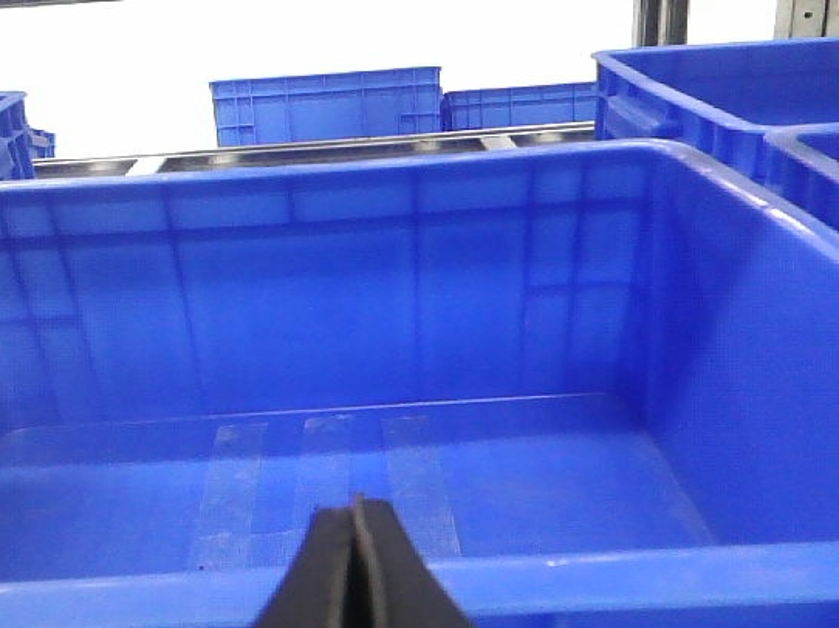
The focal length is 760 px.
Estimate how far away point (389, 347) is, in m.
0.471
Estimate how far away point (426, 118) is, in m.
1.475
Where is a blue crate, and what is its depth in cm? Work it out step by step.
Pixel: (383, 101)
Opposite edges: (216, 114), (440, 98)
Apparent span = sqrt((440 - 216)^2 + (114 - 98)^2) = 225 px
Actual span: about 42.8 cm
Depth = focal length * actual span / apparent span = 760 * 42.8 / 225 = 144.6 cm
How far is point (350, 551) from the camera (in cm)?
9.7
